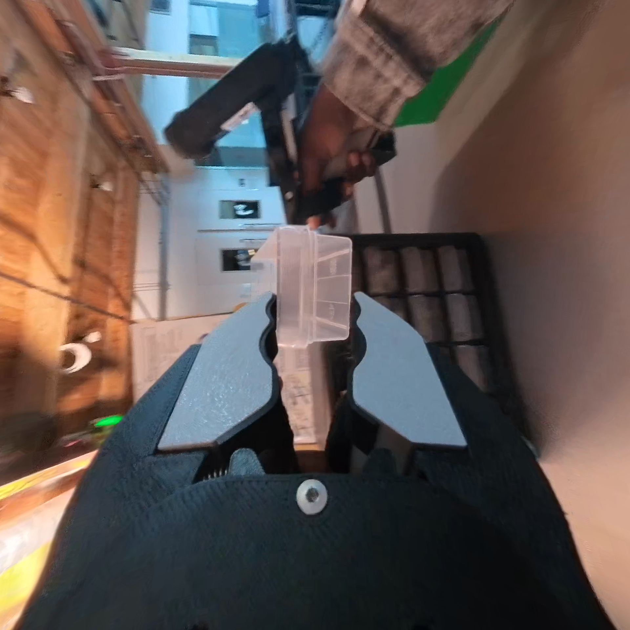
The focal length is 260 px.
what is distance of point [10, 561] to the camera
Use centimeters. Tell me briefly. The depth of point [10, 561] is 157.5cm.
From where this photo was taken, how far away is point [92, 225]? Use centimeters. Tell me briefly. From the lens, point [92, 225] is about 373.3cm away.
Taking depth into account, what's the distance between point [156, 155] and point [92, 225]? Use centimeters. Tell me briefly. The segment joining point [156, 155] and point [92, 225] has a length of 208.2cm.
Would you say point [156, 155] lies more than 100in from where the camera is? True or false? true
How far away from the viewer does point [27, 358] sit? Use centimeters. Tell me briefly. From where the picture was taken, point [27, 358] is about 253.3cm away.
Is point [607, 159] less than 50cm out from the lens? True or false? true
